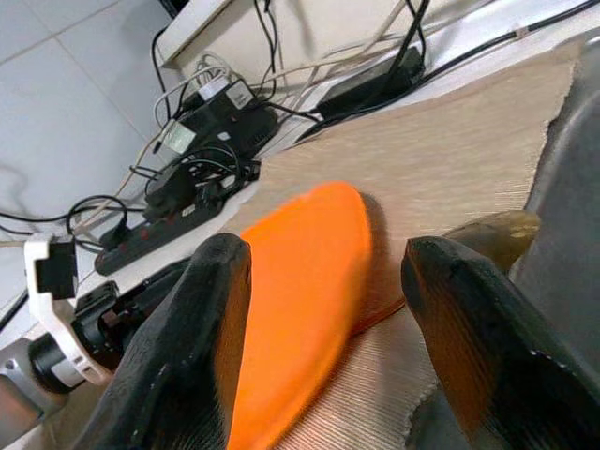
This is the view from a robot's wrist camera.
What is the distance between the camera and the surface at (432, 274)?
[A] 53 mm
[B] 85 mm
B
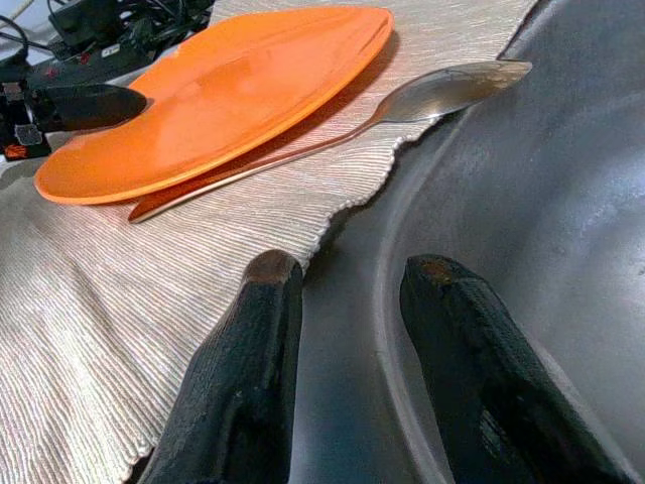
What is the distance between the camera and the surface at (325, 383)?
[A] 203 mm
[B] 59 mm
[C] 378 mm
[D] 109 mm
D
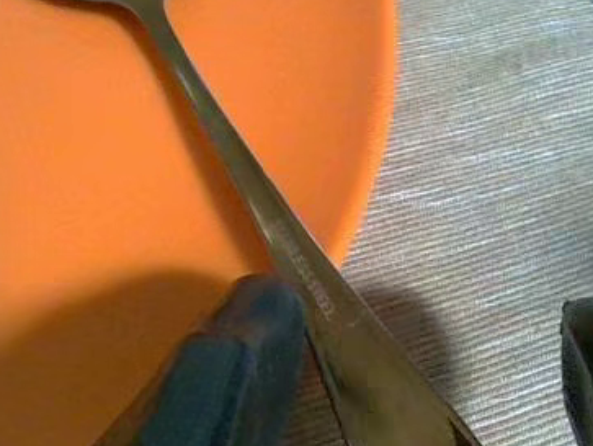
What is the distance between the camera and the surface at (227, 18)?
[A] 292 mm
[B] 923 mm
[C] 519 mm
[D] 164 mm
D
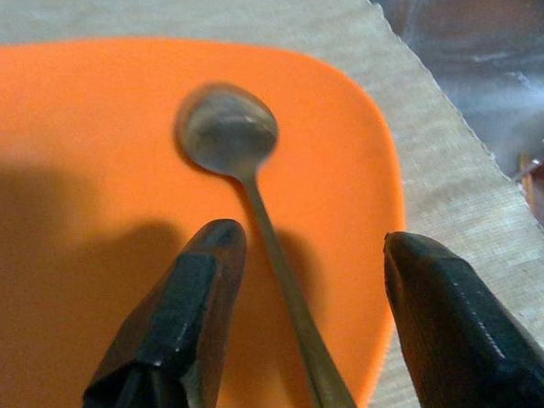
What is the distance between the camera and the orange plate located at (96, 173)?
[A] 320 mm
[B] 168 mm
B
